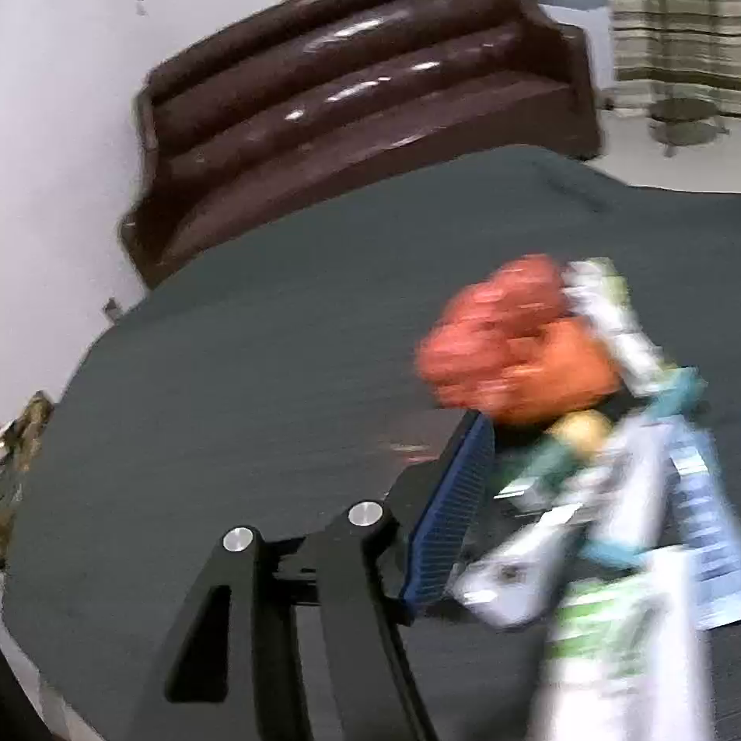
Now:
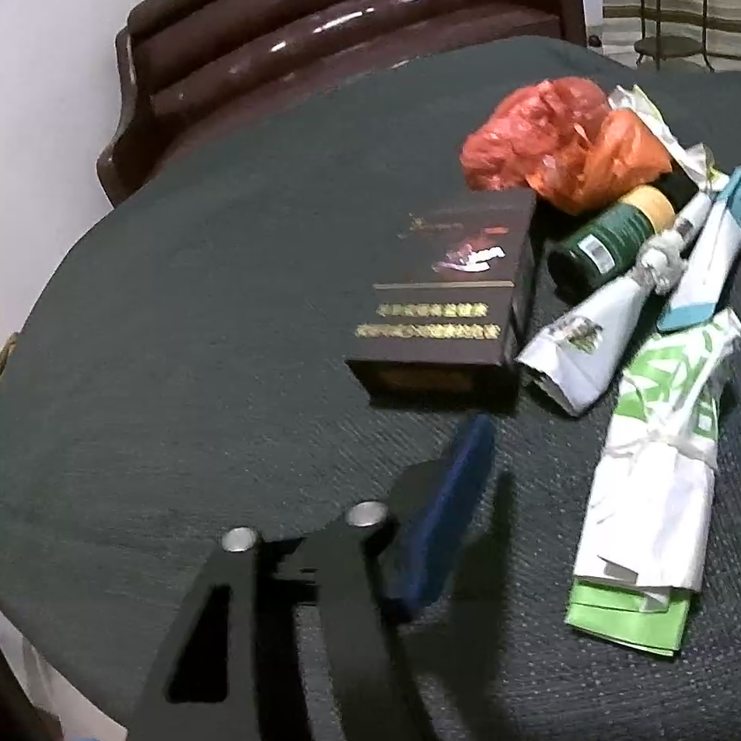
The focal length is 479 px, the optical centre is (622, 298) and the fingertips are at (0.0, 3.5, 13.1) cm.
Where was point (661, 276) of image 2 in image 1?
[583, 520]
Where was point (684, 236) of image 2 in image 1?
[613, 467]
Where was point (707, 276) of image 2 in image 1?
[633, 513]
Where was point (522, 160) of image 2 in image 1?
[471, 376]
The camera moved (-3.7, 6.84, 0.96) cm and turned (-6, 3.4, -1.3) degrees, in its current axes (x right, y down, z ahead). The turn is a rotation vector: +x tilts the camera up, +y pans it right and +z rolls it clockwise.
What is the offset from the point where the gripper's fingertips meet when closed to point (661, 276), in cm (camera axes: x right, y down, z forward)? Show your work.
In image 1: (583, 520)
Lens distortion: too large to triangulate
Estimated depth ≈ 15.5 cm
Right of the camera = (x - centre x) * depth / focal length = (661 - 622) * 15.5 / 479 = 1.3 cm
Down from the camera = (y - centre y) * depth / focal length = (276 - 298) * 15.5 / 479 = -0.7 cm
Offset = (right, down, depth) - fingertips = (1.3, -0.7, 15.5) - (0.0, 3.5, 13.1) = (1.3, -4.2, 2.4) cm
Between the fingers? no
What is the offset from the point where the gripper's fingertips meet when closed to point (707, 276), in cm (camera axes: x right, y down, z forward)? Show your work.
In image 1: (633, 513)
Lens distortion: too large to triangulate
Estimated depth ≈ 16.2 cm
Right of the camera = (x - centre x) * depth / focal length = (707 - 622) * 16.2 / 479 = 2.9 cm
Down from the camera = (y - centre y) * depth / focal length = (276 - 298) * 16.2 / 479 = -0.7 cm
Offset = (right, down, depth) - fingertips = (2.9, -0.7, 16.2) - (0.0, 3.5, 13.1) = (2.9, -4.2, 3.1) cm
Between the fingers? no
